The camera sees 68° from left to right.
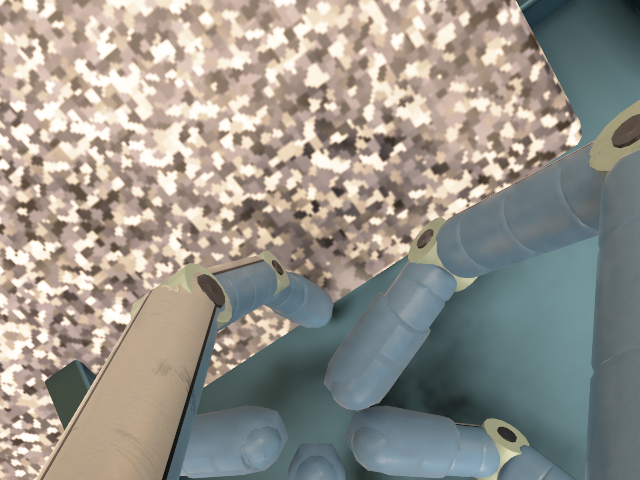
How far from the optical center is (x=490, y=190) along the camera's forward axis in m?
0.168

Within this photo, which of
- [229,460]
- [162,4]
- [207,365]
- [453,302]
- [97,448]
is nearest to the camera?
[97,448]

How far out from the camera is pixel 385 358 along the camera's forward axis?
4.08 inches

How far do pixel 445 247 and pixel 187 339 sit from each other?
55 mm

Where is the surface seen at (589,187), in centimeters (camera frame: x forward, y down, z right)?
(7.1, -0.8, 4.0)

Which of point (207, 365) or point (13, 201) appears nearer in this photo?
point (207, 365)

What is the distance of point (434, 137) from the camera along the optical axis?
0.530ft

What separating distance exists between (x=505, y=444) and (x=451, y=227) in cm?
6.3

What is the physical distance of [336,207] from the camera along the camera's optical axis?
16.9cm

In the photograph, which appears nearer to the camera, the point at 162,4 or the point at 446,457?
the point at 446,457

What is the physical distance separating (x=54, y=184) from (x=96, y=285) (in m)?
0.040

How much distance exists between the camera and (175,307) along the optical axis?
0.261 ft

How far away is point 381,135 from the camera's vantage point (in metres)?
0.161

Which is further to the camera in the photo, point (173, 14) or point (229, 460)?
point (173, 14)

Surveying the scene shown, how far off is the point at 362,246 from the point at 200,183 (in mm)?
62

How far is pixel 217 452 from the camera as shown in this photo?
0.366 ft

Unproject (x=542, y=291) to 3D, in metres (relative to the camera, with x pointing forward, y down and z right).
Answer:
(0.161, 0.018, 0.076)

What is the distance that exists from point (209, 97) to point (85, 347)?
110 millimetres

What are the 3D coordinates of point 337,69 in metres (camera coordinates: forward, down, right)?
(0.154, -0.056, 0.006)

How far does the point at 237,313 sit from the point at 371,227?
7.9 centimetres

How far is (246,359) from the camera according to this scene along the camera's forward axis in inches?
7.44

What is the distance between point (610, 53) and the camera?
0.163 metres

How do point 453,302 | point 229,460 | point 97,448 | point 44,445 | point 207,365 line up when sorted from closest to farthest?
1. point 97,448
2. point 207,365
3. point 229,460
4. point 453,302
5. point 44,445
